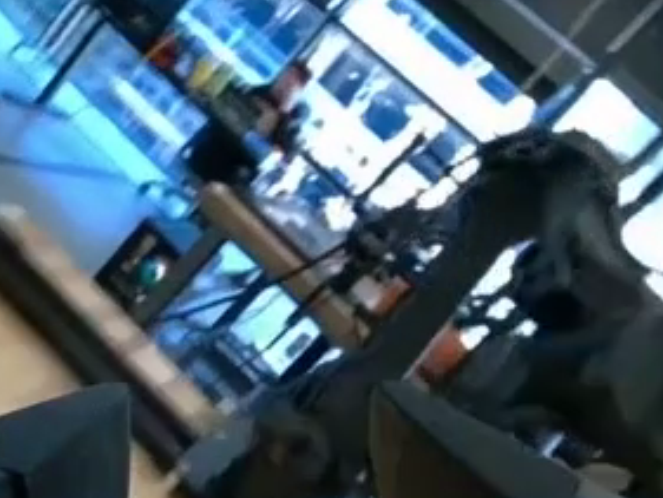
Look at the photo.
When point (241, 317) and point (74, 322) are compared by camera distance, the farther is point (241, 317).
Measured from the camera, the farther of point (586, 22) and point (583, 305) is point (586, 22).
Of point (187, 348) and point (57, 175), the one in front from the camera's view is point (187, 348).
